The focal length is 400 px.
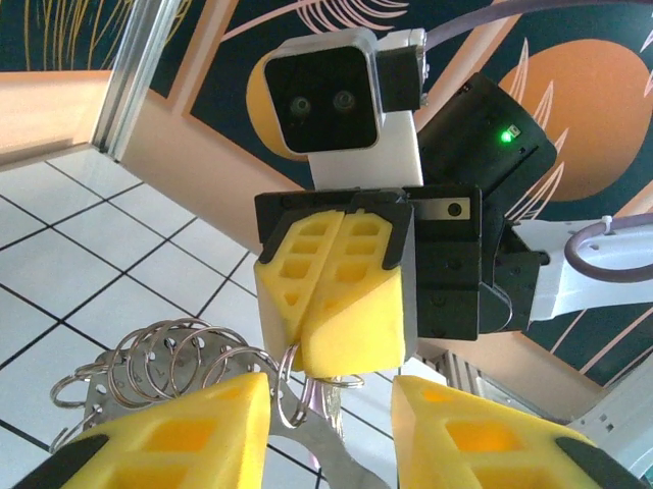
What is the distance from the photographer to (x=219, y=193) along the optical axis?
0.721m

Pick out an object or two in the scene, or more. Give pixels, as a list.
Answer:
- split rings (173, 357)

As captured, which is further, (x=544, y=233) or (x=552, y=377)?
(x=552, y=377)

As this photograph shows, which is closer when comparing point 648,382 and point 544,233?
point 544,233

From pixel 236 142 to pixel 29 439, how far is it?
0.502 m

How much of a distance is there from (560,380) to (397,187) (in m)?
0.772

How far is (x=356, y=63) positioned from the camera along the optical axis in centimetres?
14.7

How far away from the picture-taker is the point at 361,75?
15.0cm

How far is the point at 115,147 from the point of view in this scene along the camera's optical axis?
0.699m

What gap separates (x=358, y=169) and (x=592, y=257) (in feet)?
0.615

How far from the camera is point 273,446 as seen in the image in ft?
1.337

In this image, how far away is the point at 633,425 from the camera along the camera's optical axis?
0.388 metres

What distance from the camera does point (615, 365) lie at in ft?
2.390

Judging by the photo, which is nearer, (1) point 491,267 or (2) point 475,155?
(2) point 475,155

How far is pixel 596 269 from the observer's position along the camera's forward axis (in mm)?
257

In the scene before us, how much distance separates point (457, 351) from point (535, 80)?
48.4cm

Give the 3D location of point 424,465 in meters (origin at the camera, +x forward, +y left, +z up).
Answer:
(0.067, -0.017, -0.036)

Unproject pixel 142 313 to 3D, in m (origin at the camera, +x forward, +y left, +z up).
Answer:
(0.448, 0.203, -0.074)
